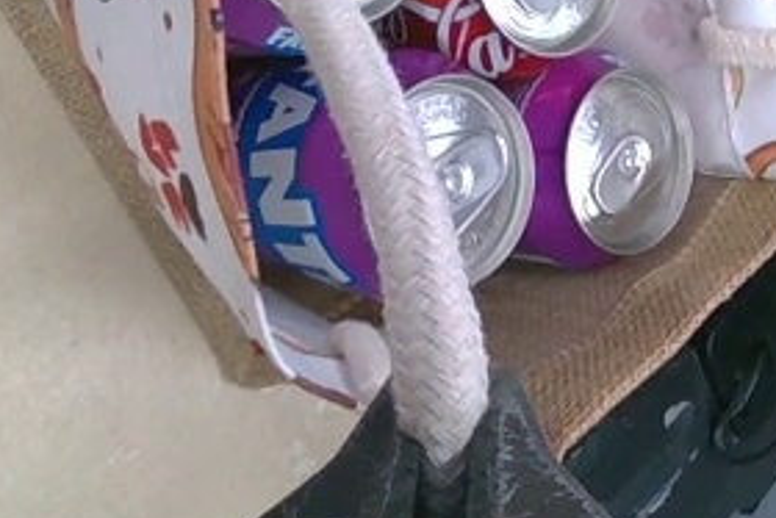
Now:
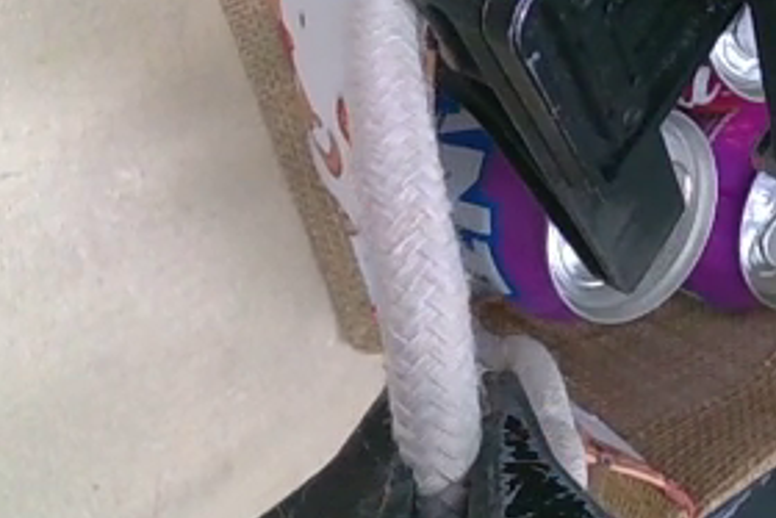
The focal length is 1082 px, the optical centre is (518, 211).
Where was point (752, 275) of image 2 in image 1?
[591, 226]
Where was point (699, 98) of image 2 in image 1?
[500, 65]
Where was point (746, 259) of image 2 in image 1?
[581, 211]
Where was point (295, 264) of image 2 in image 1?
[163, 312]
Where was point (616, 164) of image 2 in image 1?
moved
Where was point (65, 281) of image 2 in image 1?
out of view
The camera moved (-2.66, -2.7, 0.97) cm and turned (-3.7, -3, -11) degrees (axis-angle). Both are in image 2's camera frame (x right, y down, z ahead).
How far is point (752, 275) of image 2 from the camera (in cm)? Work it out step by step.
Same point in image 1: (591, 226)
Lens distortion: small
With the camera's turn undone = (591, 226) rotated by (3.7, 3, 11) degrees = (650, 176)
Parallax in x = 650 - 752 = -102 px
Pixels from centre = 650 - 518 = 132 px
Depth = (focal length * move right - pixels from centre * move ahead) / parallax = (1082 * (-2.66) - 132 * 0.97) / (-102) = (-2878.12 - 128.04) / (-102) = -3006.16 / (-102) = 29.5 cm
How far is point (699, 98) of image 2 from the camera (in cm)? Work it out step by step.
Same point in image 1: (500, 65)
Lens distortion: small
With the camera's turn undone = (500, 65) rotated by (3.7, 3, 11) degrees = (592, -2)
Parallax in x = 592 - 699 = -107 px
Pixels from centre = 592 - 518 = 74 px
Depth = (focal length * move right - pixels from centre * move ahead) / parallax = (1082 * (-2.66) - 74 * 0.97) / (-107) = (-2878.12 - 71.78) / (-107) = -2949.9 / (-107) = 27.6 cm
